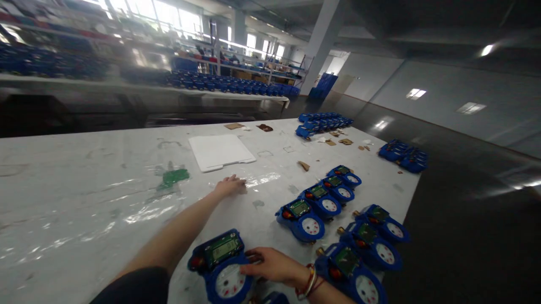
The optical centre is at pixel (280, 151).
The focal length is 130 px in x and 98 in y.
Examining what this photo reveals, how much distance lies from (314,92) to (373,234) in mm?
8982

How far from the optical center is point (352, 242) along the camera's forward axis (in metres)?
0.38

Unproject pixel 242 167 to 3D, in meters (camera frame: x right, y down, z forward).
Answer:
(-0.184, 0.105, 0.638)

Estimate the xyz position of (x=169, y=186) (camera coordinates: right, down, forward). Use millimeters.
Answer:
(-410, 176, 486)

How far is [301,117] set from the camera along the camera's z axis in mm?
1350

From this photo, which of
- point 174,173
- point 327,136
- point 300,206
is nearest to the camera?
point 300,206

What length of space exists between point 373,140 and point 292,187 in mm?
1342

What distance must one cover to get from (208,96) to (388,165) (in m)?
2.04

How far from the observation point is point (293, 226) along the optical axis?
1.274 ft

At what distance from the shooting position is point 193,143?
712mm

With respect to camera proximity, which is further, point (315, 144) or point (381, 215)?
point (315, 144)

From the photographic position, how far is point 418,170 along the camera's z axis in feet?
3.35

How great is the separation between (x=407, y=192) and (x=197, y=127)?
146.9cm

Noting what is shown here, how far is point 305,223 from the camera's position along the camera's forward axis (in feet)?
1.30

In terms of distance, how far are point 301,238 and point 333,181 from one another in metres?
0.29

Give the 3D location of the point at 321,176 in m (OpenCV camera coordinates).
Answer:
(0.237, 0.190, 0.745)

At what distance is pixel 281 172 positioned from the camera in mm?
664

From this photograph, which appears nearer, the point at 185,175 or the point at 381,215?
the point at 381,215

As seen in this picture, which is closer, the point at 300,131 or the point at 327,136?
the point at 300,131

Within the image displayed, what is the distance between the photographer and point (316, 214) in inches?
16.61

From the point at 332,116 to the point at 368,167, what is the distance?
35.56 inches

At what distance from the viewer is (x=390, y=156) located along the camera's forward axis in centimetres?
106.6

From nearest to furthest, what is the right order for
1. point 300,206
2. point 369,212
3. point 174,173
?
1. point 300,206
2. point 369,212
3. point 174,173
